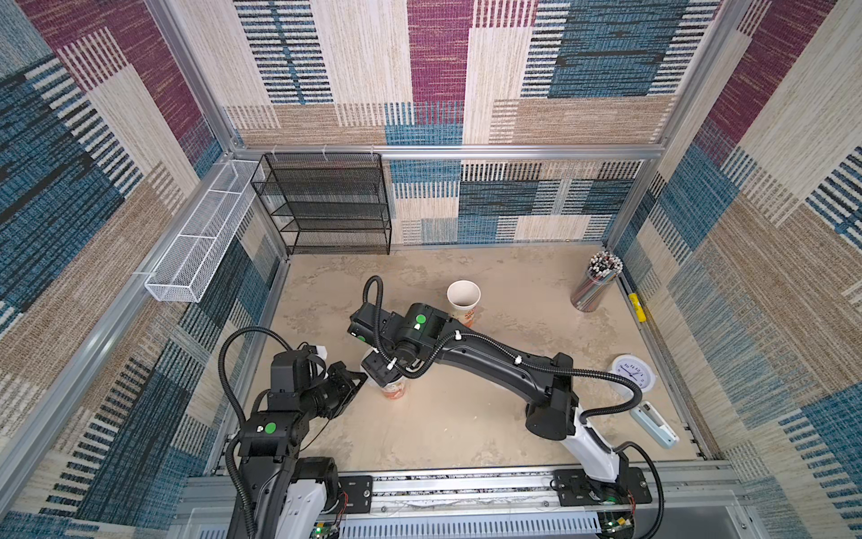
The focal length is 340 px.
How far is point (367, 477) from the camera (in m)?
0.769
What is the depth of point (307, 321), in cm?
104.9
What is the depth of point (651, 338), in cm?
105.0
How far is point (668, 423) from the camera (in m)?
0.821
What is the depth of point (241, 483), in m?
0.462
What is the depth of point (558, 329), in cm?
101.5
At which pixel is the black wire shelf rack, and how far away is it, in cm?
(320, 203), 112.5 cm
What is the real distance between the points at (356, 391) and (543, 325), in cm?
60.5
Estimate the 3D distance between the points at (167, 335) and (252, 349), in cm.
32.3
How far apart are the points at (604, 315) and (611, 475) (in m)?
0.530
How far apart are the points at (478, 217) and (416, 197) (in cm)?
23.3
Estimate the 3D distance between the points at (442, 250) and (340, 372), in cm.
68.1
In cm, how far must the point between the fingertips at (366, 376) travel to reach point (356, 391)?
8.0
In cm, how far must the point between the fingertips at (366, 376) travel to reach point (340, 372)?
10.6
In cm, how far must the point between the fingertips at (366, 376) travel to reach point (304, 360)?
19.8
